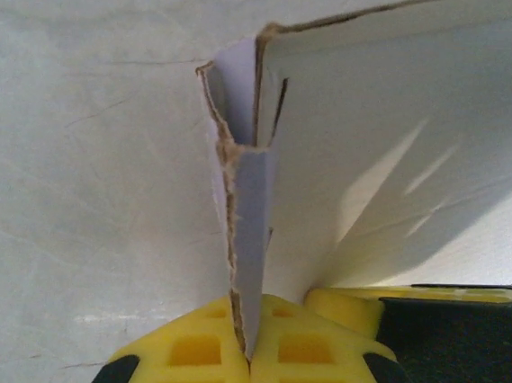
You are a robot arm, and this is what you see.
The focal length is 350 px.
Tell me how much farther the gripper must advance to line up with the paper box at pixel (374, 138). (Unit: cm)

About 5.7 centimeters

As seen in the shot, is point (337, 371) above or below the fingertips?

Below

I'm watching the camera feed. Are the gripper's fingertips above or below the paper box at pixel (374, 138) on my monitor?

Below

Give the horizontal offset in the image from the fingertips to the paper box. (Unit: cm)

4.7 centimeters to the right

